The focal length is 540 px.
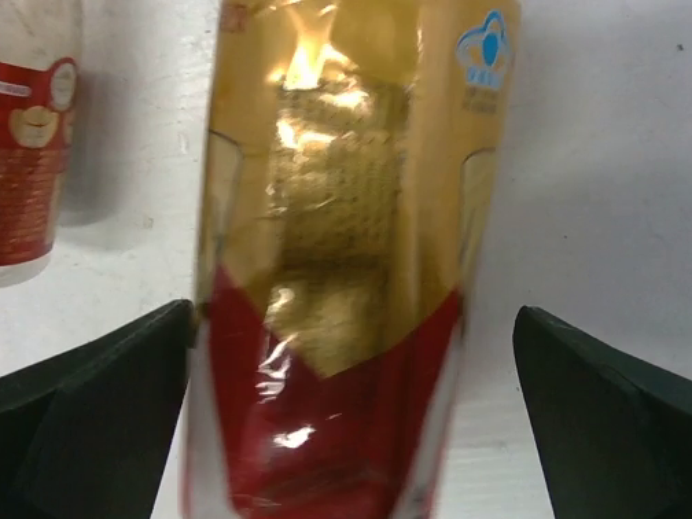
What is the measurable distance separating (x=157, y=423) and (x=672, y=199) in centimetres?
14.5

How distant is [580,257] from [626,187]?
2.4cm

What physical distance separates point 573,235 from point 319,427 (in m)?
0.095

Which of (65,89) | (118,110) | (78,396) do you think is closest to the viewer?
(78,396)

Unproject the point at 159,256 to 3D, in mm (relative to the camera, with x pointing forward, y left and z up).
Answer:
(192, 65, 1)

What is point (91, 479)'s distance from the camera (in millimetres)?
96

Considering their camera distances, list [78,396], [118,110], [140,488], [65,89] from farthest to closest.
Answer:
[118,110] > [65,89] > [140,488] > [78,396]

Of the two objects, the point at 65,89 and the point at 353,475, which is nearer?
the point at 353,475

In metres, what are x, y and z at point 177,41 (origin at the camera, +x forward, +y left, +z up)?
(0.164, 0.051, 0.066)

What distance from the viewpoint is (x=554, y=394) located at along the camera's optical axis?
12.0 centimetres

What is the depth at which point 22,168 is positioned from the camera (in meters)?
0.147

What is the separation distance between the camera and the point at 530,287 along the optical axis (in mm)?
163

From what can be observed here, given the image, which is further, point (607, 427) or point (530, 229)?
point (530, 229)

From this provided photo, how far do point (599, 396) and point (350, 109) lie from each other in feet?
0.226

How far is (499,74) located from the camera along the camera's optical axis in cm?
10.7

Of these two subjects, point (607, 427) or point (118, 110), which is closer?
point (607, 427)

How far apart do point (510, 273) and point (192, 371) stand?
0.317 ft

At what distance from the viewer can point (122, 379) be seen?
0.353ft

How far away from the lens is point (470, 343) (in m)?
0.175

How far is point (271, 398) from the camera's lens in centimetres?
10.7

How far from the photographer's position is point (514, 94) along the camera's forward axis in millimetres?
146

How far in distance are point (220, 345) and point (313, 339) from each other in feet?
0.064

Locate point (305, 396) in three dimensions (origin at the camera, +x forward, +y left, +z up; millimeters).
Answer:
(106, 8, -27)
